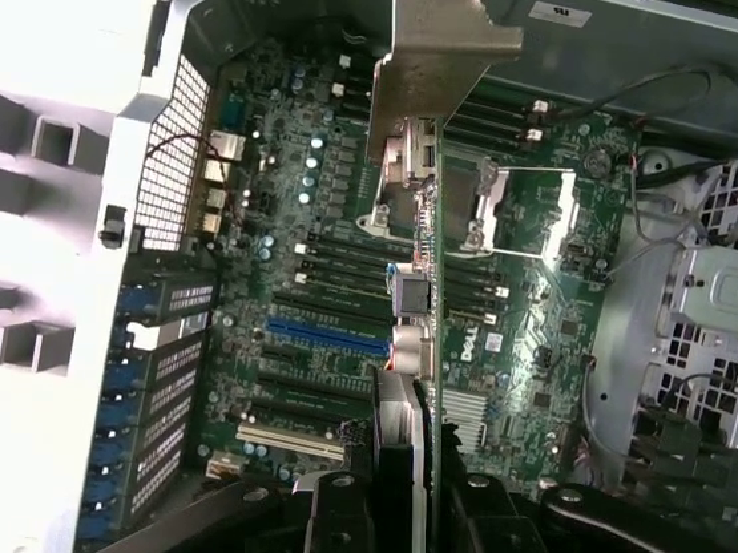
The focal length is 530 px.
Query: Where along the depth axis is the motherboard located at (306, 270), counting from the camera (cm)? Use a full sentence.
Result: The picture puts the motherboard located at (306, 270) at a depth of 38 centimeters.
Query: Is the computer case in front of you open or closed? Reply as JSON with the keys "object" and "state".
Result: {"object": "computer case", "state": "open"}
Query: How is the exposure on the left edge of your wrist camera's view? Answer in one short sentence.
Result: The left edge is very bright and partly washed out.
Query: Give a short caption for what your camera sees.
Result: Gripper holding a circuit card above an open Dell computer
